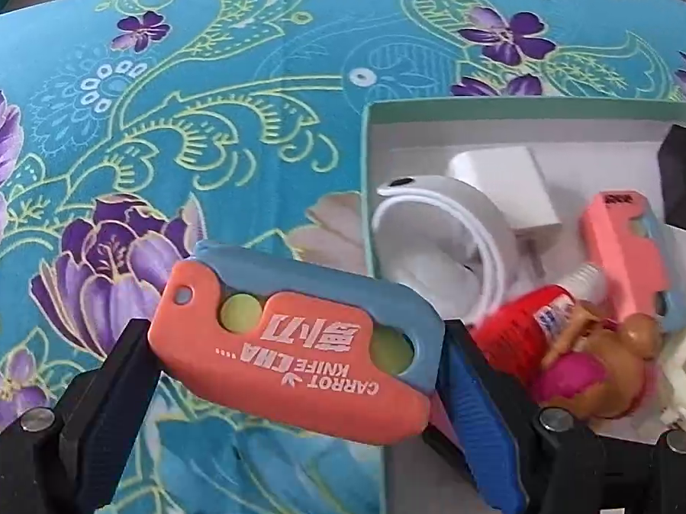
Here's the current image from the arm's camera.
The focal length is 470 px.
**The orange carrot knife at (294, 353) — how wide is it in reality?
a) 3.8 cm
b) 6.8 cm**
a

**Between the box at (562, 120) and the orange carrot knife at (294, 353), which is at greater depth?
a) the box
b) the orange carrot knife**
a

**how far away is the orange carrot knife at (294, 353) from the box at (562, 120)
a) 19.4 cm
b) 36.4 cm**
a

